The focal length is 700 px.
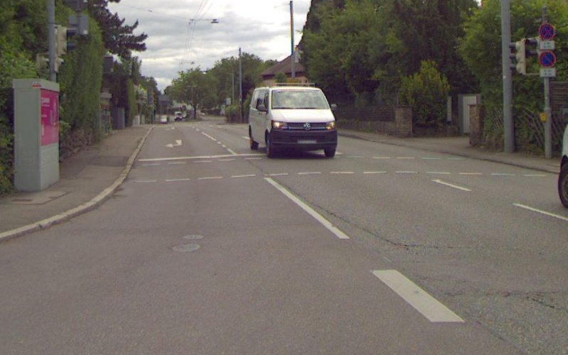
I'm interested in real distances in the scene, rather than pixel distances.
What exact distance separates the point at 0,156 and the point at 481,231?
26.0ft

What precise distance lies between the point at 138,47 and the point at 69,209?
33.6 meters

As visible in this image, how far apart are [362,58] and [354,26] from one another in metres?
2.59

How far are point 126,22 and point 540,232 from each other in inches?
1453

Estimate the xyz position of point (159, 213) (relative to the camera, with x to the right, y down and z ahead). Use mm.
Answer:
(-1750, 482, 9774)

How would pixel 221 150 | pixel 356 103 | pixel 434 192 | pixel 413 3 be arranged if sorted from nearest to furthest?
pixel 434 192 < pixel 221 150 < pixel 413 3 < pixel 356 103

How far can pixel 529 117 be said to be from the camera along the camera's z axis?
1981 cm

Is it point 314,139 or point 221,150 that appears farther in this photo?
point 221,150

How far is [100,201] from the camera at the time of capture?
1089cm

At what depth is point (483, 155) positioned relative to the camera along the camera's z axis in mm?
19363

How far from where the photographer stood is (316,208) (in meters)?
9.98

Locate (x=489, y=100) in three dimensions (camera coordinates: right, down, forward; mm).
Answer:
(6196, -2296, 21772)

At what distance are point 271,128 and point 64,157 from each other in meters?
5.59

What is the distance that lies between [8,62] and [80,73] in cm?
534

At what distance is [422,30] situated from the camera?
103 feet

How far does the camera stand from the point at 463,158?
18.5 meters

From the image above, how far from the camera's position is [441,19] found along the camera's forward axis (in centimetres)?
3143

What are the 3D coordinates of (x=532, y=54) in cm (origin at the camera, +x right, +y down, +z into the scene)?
(636, -309, 1842)

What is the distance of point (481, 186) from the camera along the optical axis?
1244 centimetres

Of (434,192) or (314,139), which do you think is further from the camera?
(314,139)

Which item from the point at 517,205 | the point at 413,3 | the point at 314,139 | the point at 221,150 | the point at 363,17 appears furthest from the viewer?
the point at 363,17

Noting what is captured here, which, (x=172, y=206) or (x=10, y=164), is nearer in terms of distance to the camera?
(x=172, y=206)

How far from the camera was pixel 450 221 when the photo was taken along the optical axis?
8.64 metres
